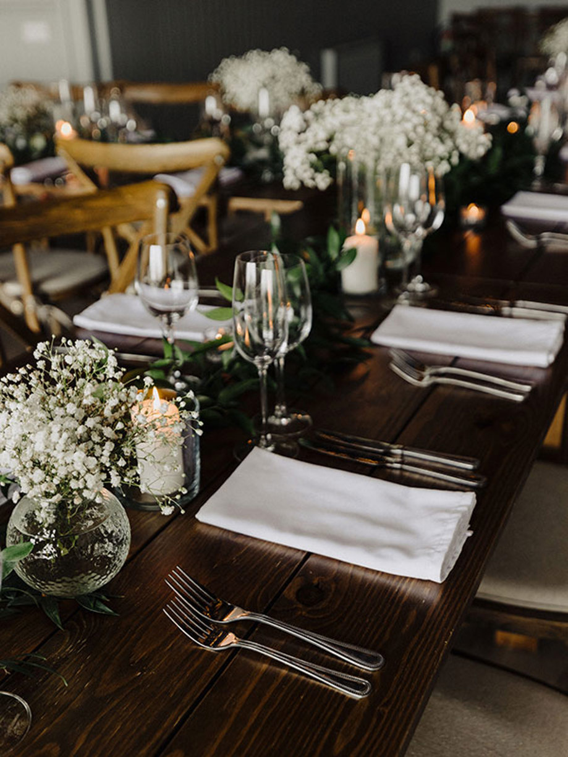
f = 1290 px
I'm about to grab the round glass vase at (70, 544). How wide is it? Report lengths in inches. Digits only.
3.9
Estimate depth: the round glass vase at (70, 544). Report lengths in inches. Digits only.
41.6
What would the white cloth napkin at (343, 515) measure tip to tip? Report lengths in inches. Digits only.
8.9
Check the length of the glass candle holder at (167, 457). Report lengths in inches. Digits only.
4.4
Let me know whether the glass candle holder at (167, 457) exceeds 6 inches in width. (Y/N)
N
The white pillar candle at (161, 448) and the silver fork at (235, 614): which is the larger item?
silver fork
